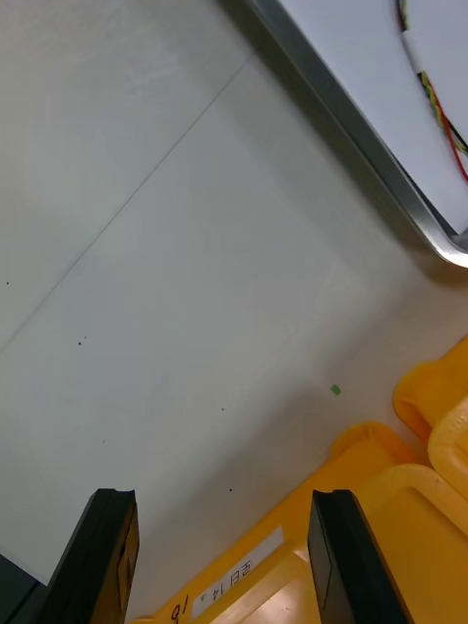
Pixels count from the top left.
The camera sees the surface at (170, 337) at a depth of 264 millimetres.
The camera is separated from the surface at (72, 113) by 232 millimetres.
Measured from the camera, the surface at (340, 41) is 229 millimetres away.
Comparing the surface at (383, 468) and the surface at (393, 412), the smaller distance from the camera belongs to the surface at (383, 468).
